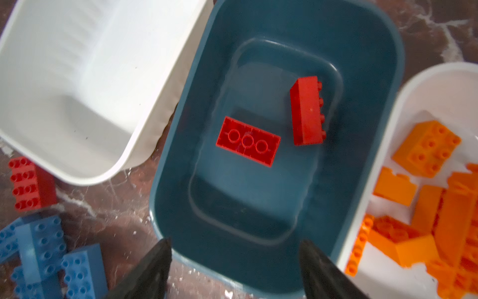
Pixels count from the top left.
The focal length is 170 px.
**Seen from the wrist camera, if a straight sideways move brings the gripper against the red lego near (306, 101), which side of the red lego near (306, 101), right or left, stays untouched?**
right

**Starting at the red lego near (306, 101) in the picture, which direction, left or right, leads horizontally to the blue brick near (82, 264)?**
left

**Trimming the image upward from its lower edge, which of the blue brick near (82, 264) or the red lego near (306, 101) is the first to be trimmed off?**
the blue brick

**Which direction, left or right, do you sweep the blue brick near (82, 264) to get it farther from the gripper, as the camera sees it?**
left

